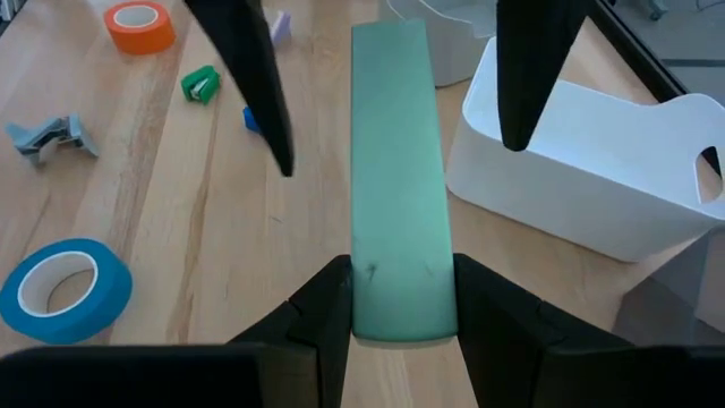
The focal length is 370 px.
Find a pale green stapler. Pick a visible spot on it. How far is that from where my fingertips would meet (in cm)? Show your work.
Where the fingertips would meet: pixel (400, 268), depth ≈ 10.9 cm
Pale green stapler: pixel (397, 169), depth ≈ 10.9 cm
Ahead = object depth - fingertip depth = 10.9 - 10.9 = 0.0 cm
Right of the fingertips ≈ -0.1 cm
Down from the fingertips ≈ -2.9 cm
Straight-line distance = √(ahead² + right² + down²) = √(0.0² + (-0.1)² + (-2.9)²) = 2.9 cm
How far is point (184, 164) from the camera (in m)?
0.313
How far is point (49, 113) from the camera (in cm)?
33.0
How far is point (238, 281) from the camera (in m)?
0.261
